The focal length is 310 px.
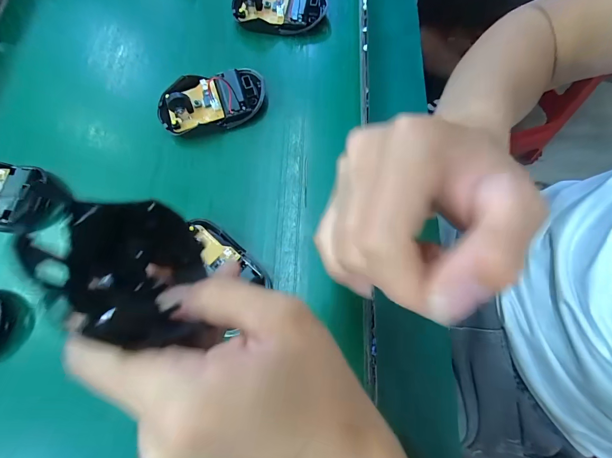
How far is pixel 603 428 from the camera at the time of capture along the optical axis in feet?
0.98

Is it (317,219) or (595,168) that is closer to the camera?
(317,219)

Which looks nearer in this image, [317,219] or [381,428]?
[381,428]

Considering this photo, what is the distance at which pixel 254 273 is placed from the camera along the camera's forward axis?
0.22 metres

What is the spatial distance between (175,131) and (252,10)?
153mm

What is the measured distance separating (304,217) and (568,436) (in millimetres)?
353

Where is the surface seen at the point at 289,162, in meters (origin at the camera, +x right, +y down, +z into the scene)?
(-0.014, -0.058, 0.267)

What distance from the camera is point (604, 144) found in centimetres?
107.9

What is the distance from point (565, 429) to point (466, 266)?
1.169ft

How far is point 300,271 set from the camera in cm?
23.8

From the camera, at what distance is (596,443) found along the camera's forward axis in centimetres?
30.9

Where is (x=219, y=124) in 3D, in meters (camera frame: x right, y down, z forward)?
(-0.077, -0.094, 0.278)

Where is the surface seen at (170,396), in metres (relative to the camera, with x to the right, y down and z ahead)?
(-0.042, 0.051, 0.095)

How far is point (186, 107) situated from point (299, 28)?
137mm

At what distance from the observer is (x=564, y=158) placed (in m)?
1.13

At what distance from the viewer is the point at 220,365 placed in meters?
0.10

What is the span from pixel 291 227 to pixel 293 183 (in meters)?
0.04

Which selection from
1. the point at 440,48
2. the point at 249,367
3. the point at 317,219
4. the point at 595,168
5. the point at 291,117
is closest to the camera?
the point at 249,367

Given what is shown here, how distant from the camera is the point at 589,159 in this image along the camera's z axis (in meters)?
1.11

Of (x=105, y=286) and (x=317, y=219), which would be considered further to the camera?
(x=317, y=219)

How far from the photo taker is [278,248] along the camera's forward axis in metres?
0.24

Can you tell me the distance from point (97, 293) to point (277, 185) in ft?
0.55

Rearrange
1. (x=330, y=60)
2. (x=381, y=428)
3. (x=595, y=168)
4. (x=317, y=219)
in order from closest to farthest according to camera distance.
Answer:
(x=381, y=428)
(x=317, y=219)
(x=330, y=60)
(x=595, y=168)
